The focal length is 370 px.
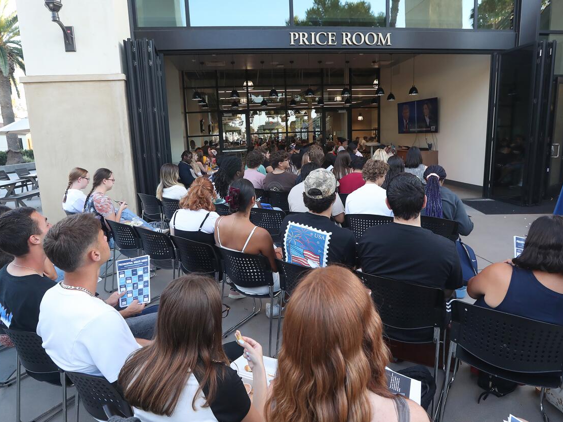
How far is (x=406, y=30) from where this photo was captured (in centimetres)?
694

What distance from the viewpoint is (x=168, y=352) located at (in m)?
1.22

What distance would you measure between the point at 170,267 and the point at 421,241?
248 centimetres

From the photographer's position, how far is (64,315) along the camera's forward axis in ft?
5.03

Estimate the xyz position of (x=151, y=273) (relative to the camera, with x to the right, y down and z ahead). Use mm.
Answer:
(-1548, 752, 4375)

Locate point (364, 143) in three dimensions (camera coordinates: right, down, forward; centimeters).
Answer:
(265, -216, 1176)

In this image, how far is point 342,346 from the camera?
37.1 inches

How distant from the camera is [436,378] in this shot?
224 centimetres

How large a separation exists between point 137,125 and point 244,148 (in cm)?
751

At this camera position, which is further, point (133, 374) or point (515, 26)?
point (515, 26)

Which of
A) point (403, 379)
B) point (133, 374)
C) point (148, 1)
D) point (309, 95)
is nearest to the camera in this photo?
point (133, 374)

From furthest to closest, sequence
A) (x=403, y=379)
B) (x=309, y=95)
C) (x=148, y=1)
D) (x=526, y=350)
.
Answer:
1. (x=309, y=95)
2. (x=148, y=1)
3. (x=526, y=350)
4. (x=403, y=379)

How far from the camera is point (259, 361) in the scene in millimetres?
1293

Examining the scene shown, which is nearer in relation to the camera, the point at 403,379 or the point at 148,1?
the point at 403,379

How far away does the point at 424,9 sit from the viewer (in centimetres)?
717

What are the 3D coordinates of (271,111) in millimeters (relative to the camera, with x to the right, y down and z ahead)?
(-374, -3811, 13991)

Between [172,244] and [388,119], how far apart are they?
1206 cm

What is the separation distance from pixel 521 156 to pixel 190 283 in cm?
818

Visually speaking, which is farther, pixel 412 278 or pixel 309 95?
pixel 309 95

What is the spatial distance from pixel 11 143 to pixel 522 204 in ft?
73.6

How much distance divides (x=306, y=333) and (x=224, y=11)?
7052 millimetres

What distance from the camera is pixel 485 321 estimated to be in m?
1.80

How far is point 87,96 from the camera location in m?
6.03
